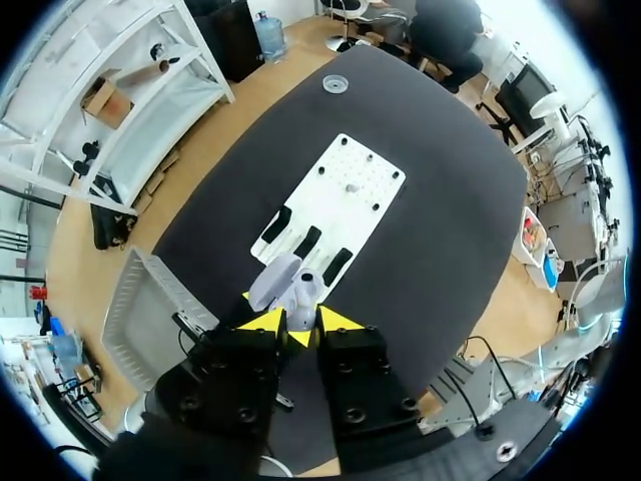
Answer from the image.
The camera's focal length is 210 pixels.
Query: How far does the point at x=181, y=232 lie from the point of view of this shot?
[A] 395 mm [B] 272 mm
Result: [A]
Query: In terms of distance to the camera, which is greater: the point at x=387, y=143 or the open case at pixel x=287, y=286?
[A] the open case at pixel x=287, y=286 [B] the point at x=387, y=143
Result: [B]
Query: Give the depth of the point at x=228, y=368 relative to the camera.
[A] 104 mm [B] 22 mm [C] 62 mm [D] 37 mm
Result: [C]
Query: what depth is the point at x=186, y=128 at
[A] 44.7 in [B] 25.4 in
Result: [A]
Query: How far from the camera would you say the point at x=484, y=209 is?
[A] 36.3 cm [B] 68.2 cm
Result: [A]
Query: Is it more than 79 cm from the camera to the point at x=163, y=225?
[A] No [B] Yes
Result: [B]
